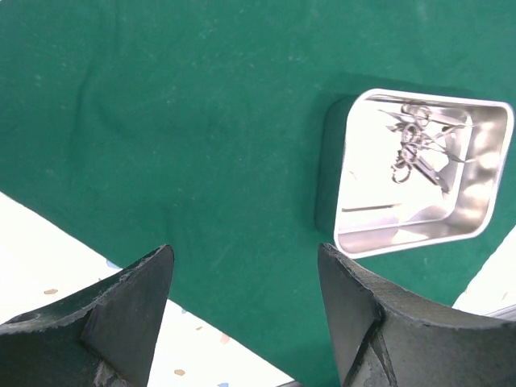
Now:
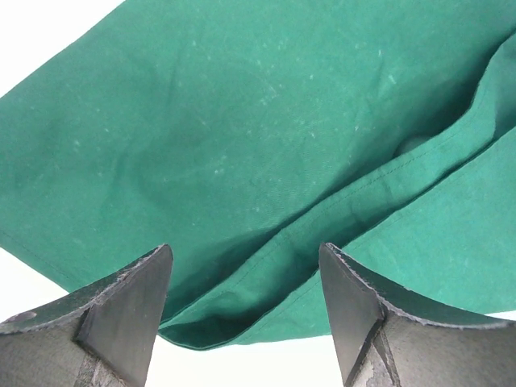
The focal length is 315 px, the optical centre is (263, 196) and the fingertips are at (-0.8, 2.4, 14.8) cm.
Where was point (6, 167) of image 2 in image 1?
out of view
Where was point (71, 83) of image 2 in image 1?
[26, 21]
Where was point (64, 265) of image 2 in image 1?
[41, 196]
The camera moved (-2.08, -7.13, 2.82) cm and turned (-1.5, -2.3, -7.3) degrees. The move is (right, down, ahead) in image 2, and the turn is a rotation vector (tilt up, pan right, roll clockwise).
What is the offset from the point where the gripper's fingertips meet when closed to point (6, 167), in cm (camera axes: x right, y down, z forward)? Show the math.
In image 1: out of view, so can't triangulate
Depth ≈ 17.5 cm
Right of the camera ≈ -14.5 cm
Down from the camera ≈ -1.6 cm
Offset = (right, down, depth) - fingertips = (-14.5, -1.6, 17.5) - (-0.8, 2.4, 14.8) = (-13.7, -4.0, 2.7) cm
Between the fingers? no
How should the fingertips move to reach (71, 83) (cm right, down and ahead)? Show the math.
In image 1: (26, 21)
Lens distortion: small
Corrected for the turn = (26, 21) rotated by (1.5, 2.3, 7.3) degrees = (66, -13)
Shift in y = -13 - 83 = -96 px
Pixels from centre = -13 - 196 = -209 px
Depth = (focal length · move down - pixels from centre · move ahead) / shift = (315 · (-7.13) - (-209) · 2.82) / (-96) = (-2245.95 - (-589.38)) / (-96) = -1656.57 / (-96) = 17.3 cm
Right of the camera ≈ -10.7 cm
Down from the camera ≈ -6.3 cm
Offset = (right, down, depth) - fingertips = (-10.7, -6.3, 17.3) - (-0.8, 2.4, 14.8) = (-9.9, -8.7, 2.5) cm
Between the fingers? no
